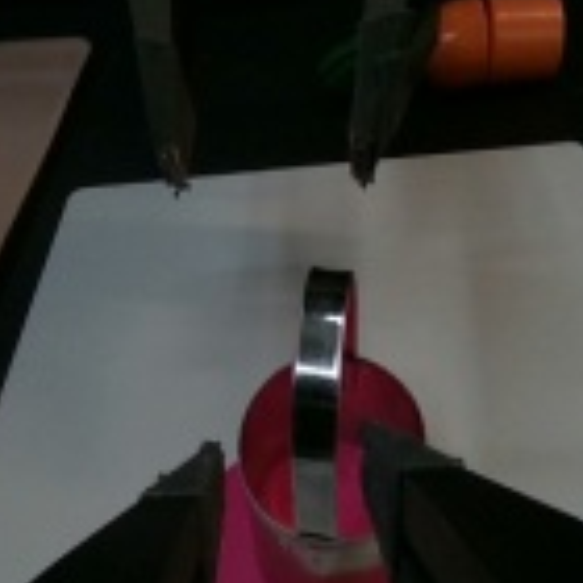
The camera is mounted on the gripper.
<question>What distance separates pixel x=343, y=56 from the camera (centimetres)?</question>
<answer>about 35.4 cm</answer>
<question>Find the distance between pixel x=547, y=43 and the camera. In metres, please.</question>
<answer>about 0.334 m</answer>
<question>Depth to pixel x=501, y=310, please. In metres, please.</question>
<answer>about 0.259 m</answer>
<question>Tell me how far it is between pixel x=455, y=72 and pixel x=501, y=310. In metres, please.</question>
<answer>about 0.121 m</answer>
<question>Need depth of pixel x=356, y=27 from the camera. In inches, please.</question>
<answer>about 16.4 in</answer>
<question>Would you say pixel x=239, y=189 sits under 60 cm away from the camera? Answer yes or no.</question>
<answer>yes</answer>
